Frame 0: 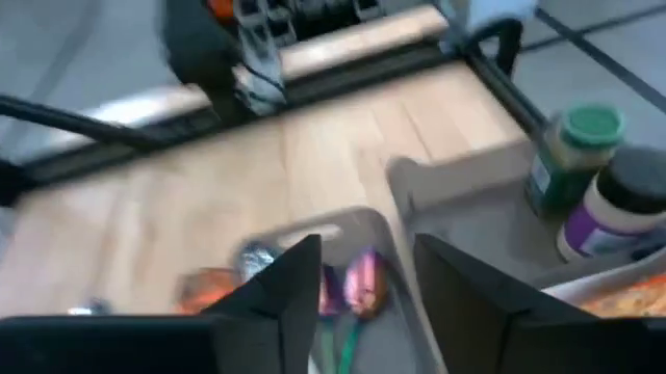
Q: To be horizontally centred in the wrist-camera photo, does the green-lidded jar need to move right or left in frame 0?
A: left
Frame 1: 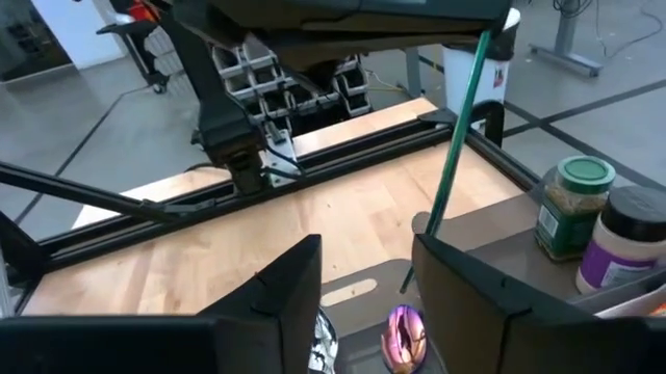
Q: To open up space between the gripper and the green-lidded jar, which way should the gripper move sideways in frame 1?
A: left
